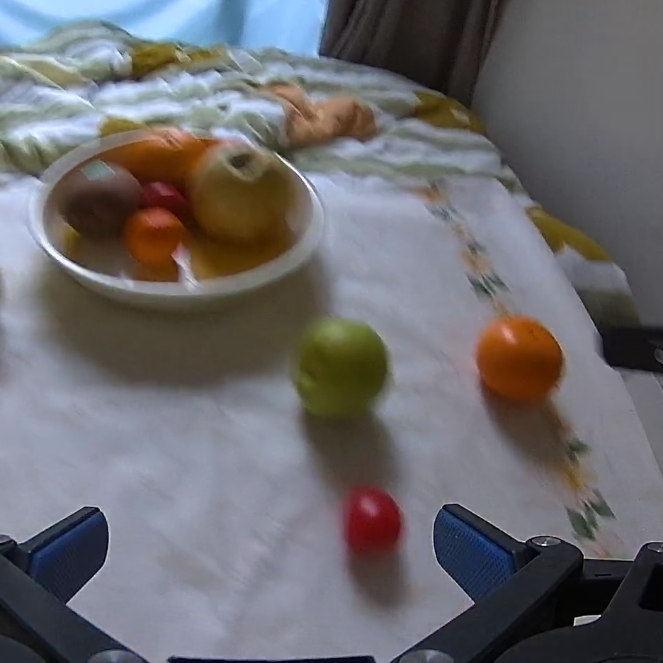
**Is the breadth of the small red tomato at 374,522 smaller than 4 cm?
(a) No (b) Yes**
b

**The cream oval ceramic bowl or the small red tomato at 374,522, farther from camera?
(a) the small red tomato (b) the cream oval ceramic bowl**
b

**Is the width of the green apple at 342,355 above 10 cm?
(a) Yes (b) No**
b

**Where along the depth axis is the orange at 519,359, counting from the camera?
(a) 28.8 cm (b) 14.7 cm**
a

